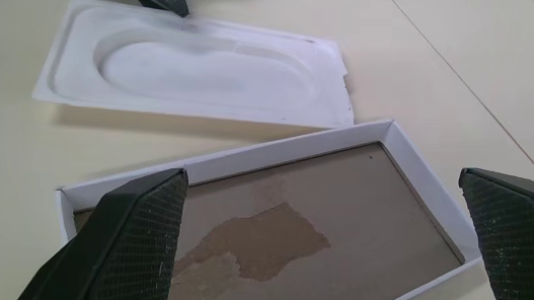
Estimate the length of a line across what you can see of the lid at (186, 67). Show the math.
Actual size ≈ 17.5 cm
Edges: (52, 48), (346, 91)
Apparent size = √((346 - 52)² + (91 - 48)²) = 297 px
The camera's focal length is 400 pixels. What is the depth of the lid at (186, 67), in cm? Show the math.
Distance from the camera = focal length · actual size / apparent size = 400 · 17.5 / 297 = 23.6 cm
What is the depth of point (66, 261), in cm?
6.0
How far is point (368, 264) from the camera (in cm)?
20.1
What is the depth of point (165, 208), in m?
0.086
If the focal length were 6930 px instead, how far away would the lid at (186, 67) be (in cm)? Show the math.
Distance from the camera = focal length · actual size / apparent size = 6930 · 17.5 / 297 = 408.3 cm
